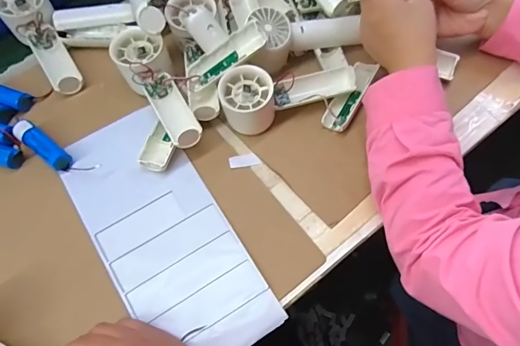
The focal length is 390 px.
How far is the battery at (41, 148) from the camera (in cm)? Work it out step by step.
Edge pixels: (14, 123), (70, 168)
Real span ~ 7.9 cm
Span in the image = sqrt((70 - 14)**2 + (168 - 123)**2) = 72 px
Distance from the camera = focal length * real span / span in the image = 390 * 7.9 / 72 = 42.8 cm
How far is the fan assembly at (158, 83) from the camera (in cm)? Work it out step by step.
Edge pixels: (122, 30), (199, 142)
Real span ~ 15.1 cm
Span in the image = sqrt((199 - 122)**2 + (142 - 30)**2) = 136 px
Distance from the camera = focal length * real span / span in the image = 390 * 15.1 / 136 = 43.3 cm
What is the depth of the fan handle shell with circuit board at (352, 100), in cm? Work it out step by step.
Edge pixels: (366, 63), (329, 130)
Real span ~ 9.0 cm
Span in the image = sqrt((366 - 329)**2 + (130 - 63)**2) = 77 px
Distance from the camera = focal length * real span / span in the image = 390 * 9.0 / 77 = 45.6 cm
